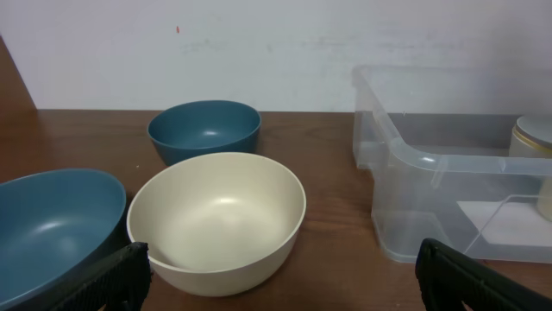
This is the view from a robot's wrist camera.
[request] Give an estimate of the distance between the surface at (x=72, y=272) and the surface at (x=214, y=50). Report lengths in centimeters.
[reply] Roughly 45.7cm
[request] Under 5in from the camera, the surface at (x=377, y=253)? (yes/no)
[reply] No
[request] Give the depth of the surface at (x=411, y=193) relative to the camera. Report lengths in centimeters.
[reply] Roughly 23.1cm
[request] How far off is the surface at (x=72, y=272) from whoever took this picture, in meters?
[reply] Roughly 0.207m
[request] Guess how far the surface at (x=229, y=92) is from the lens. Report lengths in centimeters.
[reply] Roughly 59.9cm
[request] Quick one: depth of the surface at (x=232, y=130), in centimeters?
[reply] Roughly 48.8cm
